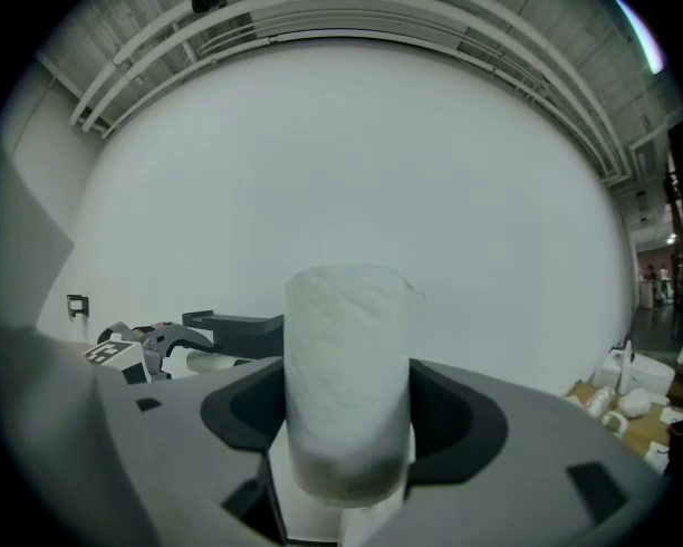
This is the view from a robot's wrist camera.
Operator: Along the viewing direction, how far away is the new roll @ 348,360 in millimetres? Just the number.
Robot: 82
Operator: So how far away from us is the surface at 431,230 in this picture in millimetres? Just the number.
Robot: 333
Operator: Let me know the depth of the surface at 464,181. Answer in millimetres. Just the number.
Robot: 354
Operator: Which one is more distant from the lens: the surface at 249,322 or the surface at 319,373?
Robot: surface at 249,322
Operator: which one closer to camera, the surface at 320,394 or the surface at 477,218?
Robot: surface at 320,394
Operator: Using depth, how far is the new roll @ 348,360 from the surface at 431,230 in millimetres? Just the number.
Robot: 344
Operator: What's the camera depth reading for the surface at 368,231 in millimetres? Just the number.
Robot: 331
